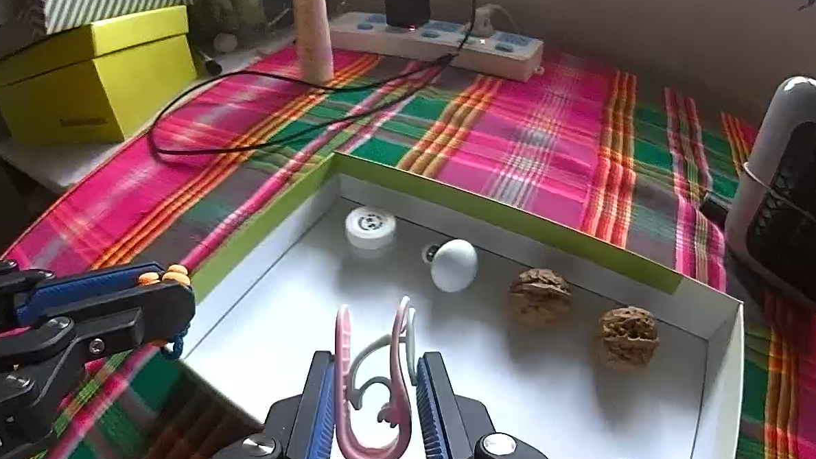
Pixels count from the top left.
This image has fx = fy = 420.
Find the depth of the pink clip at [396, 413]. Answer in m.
0.110 metres

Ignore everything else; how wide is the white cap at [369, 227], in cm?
2.6 centimetres

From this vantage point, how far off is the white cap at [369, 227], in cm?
21.8 centimetres

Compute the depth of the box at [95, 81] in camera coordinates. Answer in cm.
31.5 centimetres

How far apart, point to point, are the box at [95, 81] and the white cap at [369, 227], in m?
0.320 metres

